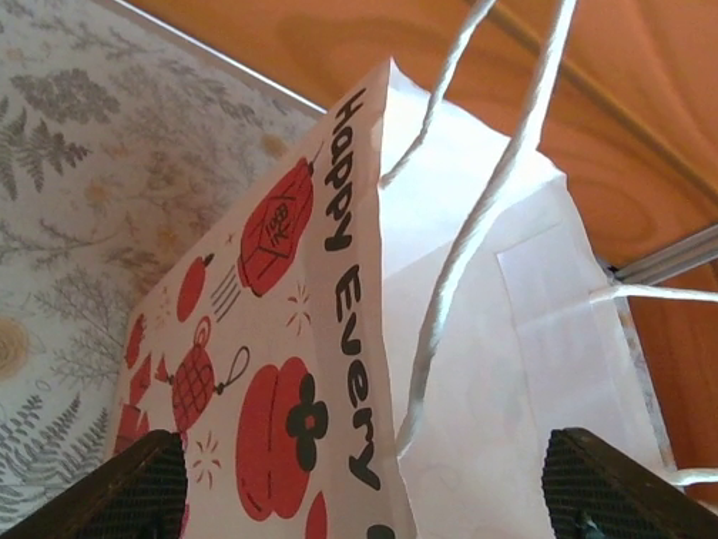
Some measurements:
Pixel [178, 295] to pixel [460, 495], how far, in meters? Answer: 0.174 meters
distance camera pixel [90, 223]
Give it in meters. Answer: 0.385 meters
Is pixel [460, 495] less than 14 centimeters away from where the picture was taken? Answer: No
